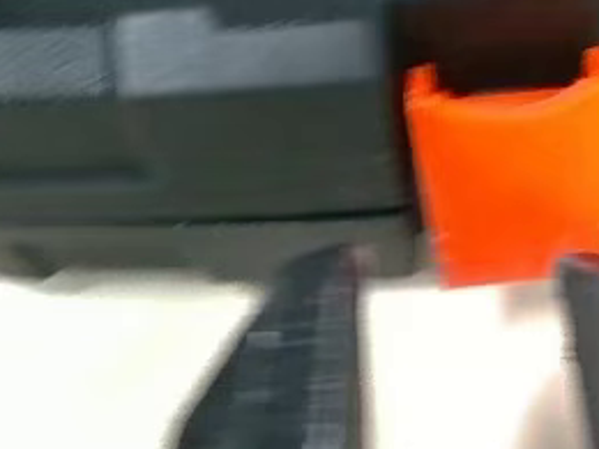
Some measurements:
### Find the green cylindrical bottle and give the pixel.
No green cylindrical bottle visible

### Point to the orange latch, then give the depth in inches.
(x=517, y=171), 4.9 inches

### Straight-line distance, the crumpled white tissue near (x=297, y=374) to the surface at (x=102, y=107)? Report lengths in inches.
Not in the image

